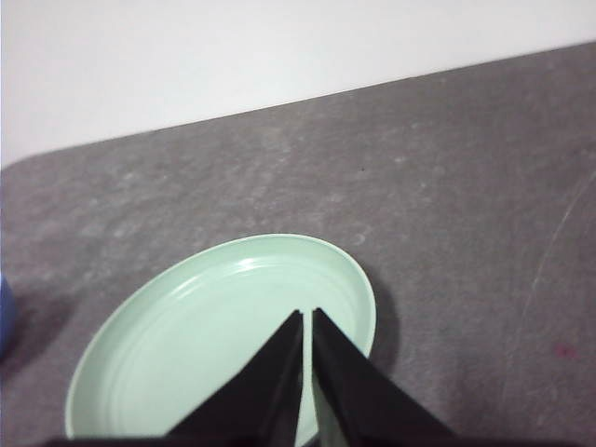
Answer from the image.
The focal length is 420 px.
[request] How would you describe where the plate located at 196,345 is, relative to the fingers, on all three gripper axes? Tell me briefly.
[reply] 3.1 inches left, 4.8 inches down and 5.8 inches forward.
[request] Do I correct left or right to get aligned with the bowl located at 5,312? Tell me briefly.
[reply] Confirmed: left.
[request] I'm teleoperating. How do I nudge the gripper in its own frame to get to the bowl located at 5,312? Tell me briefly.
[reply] You'd move 9.7 inches left, 4.8 inches down and 7.6 inches forward.
